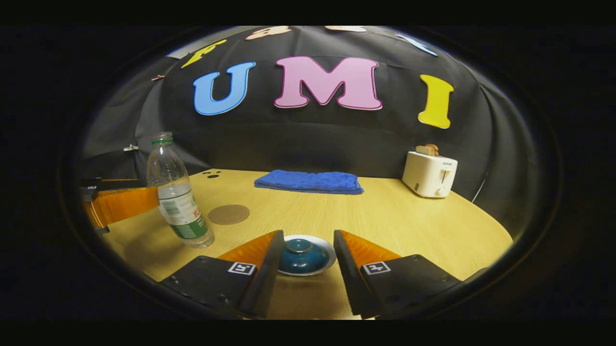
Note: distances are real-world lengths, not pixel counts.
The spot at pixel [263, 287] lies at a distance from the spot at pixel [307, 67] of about 0.671 m.
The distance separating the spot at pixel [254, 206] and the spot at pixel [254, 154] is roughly 0.344 m.
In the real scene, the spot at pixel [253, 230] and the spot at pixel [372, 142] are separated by 0.525 m, point to point.
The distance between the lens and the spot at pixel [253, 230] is 0.263 m.
